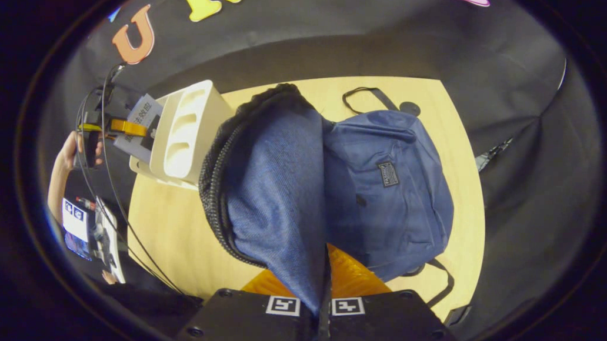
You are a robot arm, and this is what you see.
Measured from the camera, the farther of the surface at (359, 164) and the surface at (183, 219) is the surface at (183, 219).
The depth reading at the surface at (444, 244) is 26.4 centimeters.
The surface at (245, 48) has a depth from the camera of 41.9 centimeters.
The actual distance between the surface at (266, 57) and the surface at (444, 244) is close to 66.7 centimeters.
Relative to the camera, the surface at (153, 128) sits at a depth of 43.2 centimeters.
